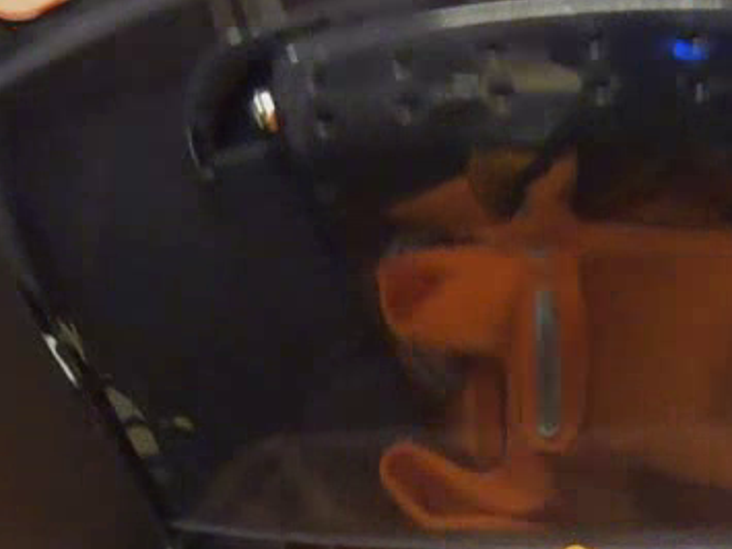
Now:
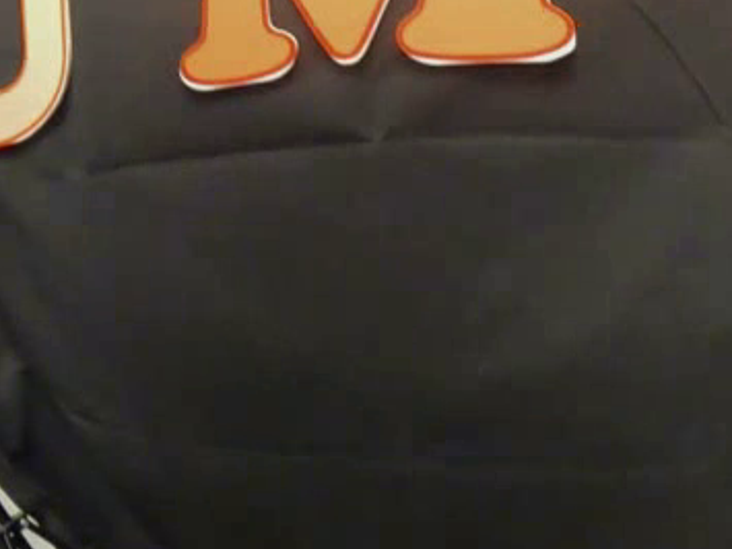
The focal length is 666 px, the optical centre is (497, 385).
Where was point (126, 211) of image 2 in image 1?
[179, 34]
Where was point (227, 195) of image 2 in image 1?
[276, 0]
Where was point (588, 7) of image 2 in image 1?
out of view
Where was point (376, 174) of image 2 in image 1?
out of view
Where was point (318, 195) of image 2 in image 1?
out of view
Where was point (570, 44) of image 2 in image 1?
out of view
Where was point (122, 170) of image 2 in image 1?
out of view
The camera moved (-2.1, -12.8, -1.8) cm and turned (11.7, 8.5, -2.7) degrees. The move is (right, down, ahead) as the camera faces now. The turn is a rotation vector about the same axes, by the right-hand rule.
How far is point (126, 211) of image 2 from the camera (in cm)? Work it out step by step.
Match in image 1: (179, 34)
Lens distortion: too large to triangulate
Depth ≈ 61.0 cm
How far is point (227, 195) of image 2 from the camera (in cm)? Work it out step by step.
Match in image 1: (276, 0)
Lens distortion: too large to triangulate
Depth ≈ 60.0 cm
